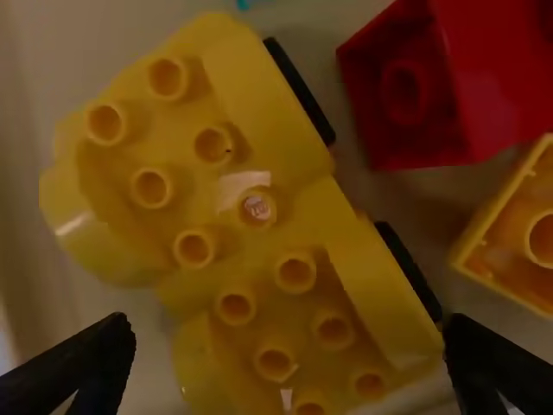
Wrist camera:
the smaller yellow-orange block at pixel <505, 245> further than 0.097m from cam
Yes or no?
No

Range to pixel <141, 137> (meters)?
Around 0.069m

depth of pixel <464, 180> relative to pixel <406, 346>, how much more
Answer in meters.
Around 0.021m

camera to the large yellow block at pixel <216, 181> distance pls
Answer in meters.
Around 0.069m

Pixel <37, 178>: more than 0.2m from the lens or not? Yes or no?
No

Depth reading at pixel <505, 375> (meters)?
Around 0.069m

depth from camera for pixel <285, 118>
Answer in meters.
Around 0.063m

